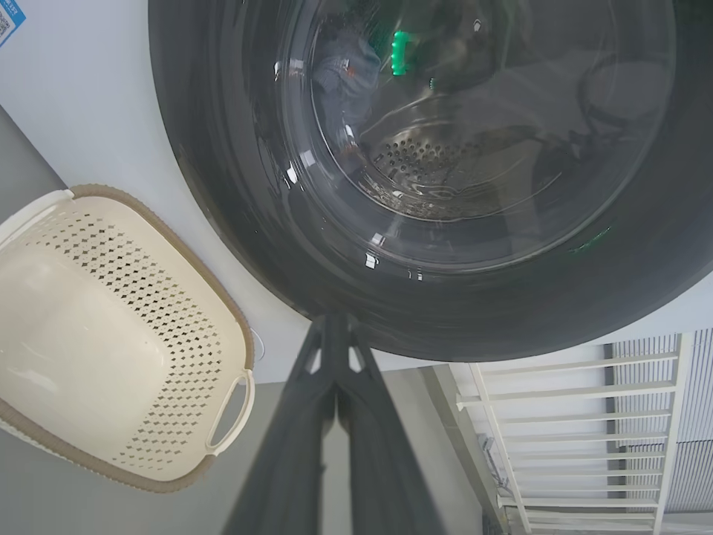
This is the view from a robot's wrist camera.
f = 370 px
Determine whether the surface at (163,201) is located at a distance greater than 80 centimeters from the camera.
No
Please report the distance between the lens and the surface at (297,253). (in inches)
13.5
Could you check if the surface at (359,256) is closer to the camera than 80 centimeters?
Yes
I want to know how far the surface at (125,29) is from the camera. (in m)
0.275
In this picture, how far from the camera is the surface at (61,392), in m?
0.375
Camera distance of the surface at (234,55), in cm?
24.6
